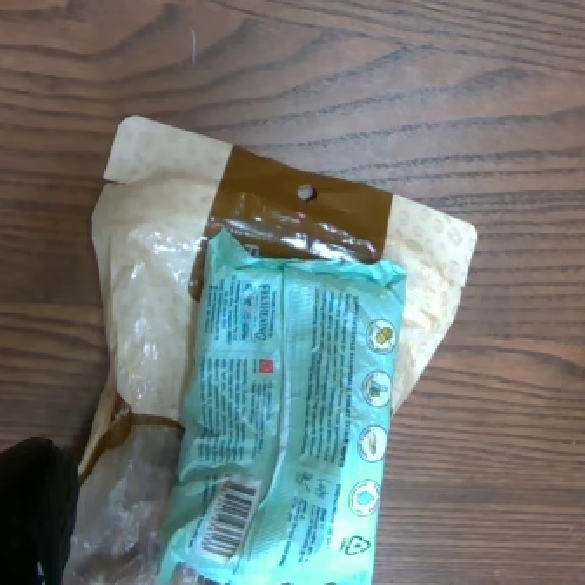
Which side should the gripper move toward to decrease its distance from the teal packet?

left

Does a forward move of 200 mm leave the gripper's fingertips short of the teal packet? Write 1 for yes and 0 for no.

0

